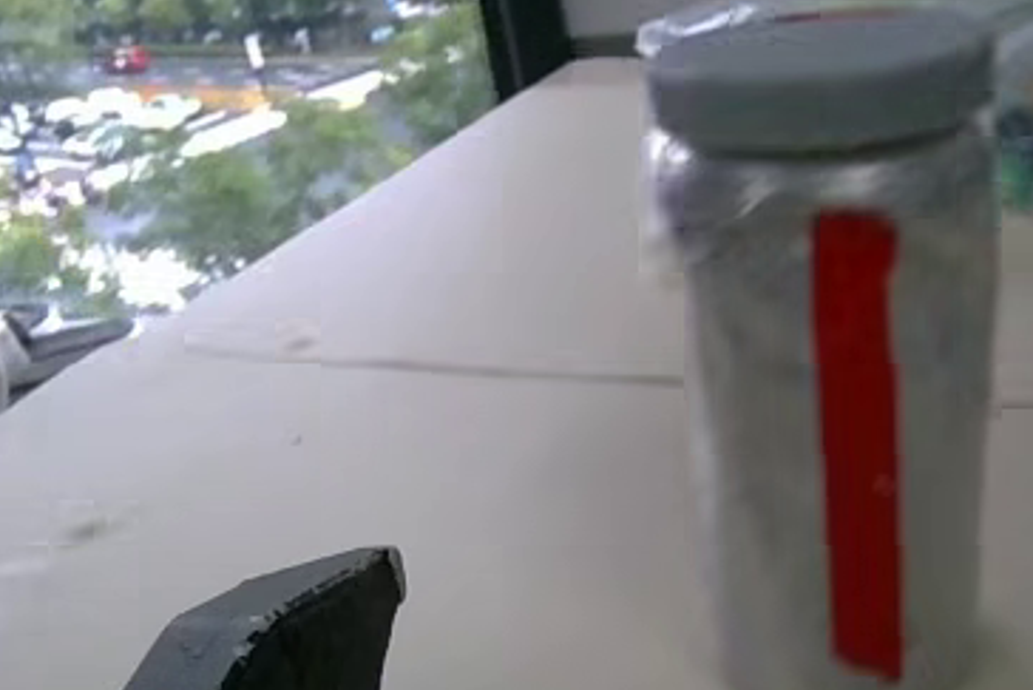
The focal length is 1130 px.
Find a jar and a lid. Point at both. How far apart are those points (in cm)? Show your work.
Jar: at (832, 373), depth: about 14.8 cm
Lid: at (821, 78), depth: about 13.3 cm
Gap in the image plane: about 3.4 cm
Depth gap = 14.8 - 13.3 = 1.5 cm
Straight-line distance = sqrt(gap in the image plane^2 + depth gap^2) = sqrt(3.4^2 + 1.5^2) = 3.7 cm
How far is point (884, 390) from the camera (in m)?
0.15
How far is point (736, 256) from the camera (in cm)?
14.8
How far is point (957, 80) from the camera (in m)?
0.13
